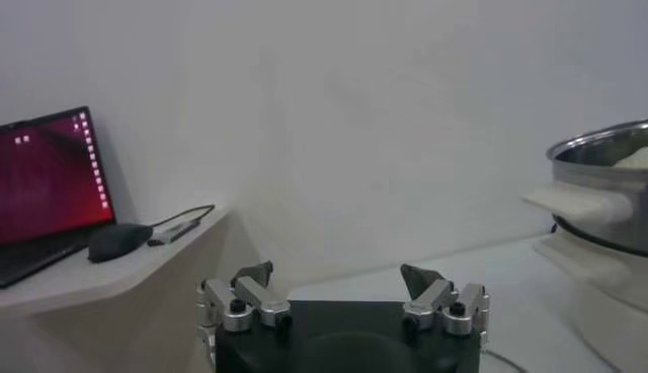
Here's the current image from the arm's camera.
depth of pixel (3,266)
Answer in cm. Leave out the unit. 50.4
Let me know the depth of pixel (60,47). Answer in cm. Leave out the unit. 61.5
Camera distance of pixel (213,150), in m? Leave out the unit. 0.641
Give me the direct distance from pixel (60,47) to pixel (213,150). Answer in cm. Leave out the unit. 33.9
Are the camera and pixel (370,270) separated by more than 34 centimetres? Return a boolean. True
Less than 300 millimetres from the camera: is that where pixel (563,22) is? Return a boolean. False
